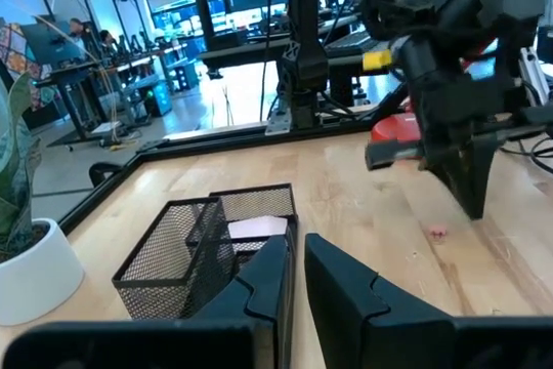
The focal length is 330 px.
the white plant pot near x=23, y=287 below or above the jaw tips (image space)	below
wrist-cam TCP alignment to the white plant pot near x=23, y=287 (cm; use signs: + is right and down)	[-25, 15]
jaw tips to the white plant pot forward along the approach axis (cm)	18
